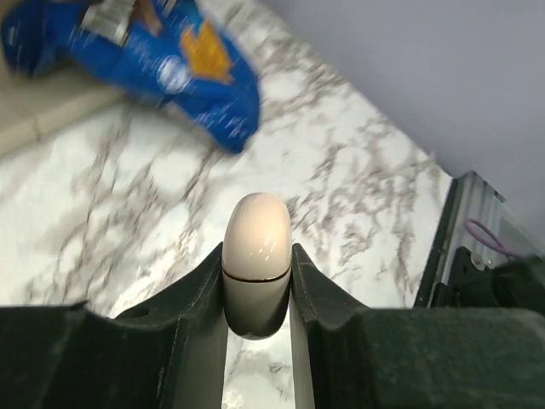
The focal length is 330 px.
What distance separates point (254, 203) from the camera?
0.121 m

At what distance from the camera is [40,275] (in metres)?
0.268

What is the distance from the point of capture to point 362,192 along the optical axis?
1.614 feet

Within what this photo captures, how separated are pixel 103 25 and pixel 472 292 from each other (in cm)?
51.3

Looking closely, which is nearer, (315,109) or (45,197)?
(45,197)

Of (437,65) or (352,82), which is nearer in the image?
(437,65)

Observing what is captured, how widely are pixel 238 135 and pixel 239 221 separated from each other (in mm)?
279

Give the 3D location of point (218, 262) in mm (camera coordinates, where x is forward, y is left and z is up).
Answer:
(116, 20, -19)

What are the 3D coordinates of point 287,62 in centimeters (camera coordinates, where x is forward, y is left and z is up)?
(56.0, -2.1, 24.6)

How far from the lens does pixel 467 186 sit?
632 mm

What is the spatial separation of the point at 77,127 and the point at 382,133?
1.542 feet

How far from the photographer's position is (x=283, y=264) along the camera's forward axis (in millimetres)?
107

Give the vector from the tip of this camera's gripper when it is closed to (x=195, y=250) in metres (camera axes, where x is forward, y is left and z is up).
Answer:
(0.188, 0.074, -0.023)

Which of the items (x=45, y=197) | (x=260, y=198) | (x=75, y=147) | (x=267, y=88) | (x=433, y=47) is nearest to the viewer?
(x=260, y=198)

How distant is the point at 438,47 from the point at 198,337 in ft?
2.058

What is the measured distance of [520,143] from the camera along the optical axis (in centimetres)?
58.0

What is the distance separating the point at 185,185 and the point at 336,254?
20.0 cm

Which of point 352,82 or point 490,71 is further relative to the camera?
point 352,82

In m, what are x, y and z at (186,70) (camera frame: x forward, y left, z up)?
(0.327, 0.088, 0.136)

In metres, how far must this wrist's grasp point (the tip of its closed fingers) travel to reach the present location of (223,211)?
0.229

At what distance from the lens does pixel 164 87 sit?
0.320 meters

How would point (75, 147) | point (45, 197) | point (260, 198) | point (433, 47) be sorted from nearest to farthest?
point (260, 198) < point (45, 197) < point (75, 147) < point (433, 47)

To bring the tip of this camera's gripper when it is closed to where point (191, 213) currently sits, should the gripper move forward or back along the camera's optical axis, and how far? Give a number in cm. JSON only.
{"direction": "forward", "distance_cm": 20.5}

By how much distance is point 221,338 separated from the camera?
0.362 ft

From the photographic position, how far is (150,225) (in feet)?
1.078

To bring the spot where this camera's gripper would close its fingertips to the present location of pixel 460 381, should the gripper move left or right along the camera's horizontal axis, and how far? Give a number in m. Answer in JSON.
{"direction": "right", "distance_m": 0.023}

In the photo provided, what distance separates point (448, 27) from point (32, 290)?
0.643m
